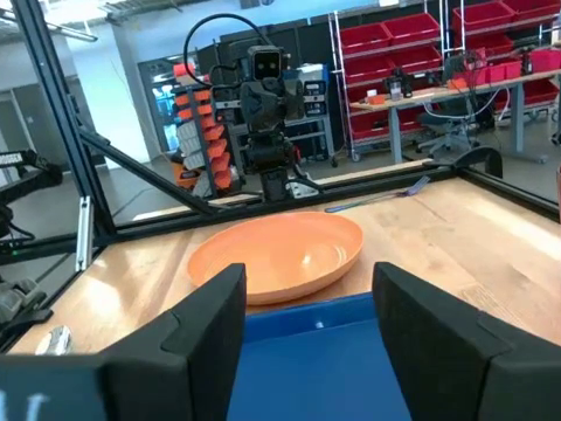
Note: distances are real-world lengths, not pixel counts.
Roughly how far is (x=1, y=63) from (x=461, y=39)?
5160mm

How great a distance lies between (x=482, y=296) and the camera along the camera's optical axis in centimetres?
38.5

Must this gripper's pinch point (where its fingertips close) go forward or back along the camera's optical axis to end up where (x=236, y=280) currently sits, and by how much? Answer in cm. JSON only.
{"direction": "back", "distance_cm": 1.9}

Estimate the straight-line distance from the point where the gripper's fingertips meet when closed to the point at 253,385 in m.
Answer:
0.251

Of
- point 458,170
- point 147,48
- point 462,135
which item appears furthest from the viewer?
point 147,48

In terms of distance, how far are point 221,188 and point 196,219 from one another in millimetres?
2950

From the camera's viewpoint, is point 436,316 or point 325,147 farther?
point 325,147

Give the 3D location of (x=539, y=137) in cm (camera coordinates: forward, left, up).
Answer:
(381.9, -260.0, 73.5)

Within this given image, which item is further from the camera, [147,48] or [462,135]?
[147,48]

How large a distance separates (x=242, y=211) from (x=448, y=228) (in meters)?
0.376

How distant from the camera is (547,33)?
152.03 inches

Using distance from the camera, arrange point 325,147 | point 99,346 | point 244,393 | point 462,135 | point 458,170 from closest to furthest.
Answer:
point 244,393 → point 99,346 → point 458,170 → point 462,135 → point 325,147

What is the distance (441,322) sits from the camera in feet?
0.228

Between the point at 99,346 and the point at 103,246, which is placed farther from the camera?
the point at 103,246

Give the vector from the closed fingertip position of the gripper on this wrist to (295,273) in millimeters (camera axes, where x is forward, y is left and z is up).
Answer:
(386, -11, -63)

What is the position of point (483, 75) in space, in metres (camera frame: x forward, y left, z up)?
(3.205, -1.711, 1.141)

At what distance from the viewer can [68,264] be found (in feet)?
2.209

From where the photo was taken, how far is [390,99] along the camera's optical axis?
3.321 metres

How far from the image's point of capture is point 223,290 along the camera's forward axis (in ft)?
0.274

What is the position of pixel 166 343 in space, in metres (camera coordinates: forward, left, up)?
(0.060, 0.019, -0.022)

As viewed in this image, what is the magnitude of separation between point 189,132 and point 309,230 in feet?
11.033

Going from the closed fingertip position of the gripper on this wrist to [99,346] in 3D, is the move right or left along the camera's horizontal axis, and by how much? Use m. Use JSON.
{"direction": "left", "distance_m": 0.213}

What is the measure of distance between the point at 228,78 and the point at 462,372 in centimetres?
58.3

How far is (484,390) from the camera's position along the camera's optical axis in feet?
0.192

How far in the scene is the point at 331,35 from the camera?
4.080 meters

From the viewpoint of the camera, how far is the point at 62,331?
0.450m

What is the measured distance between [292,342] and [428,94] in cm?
335.2
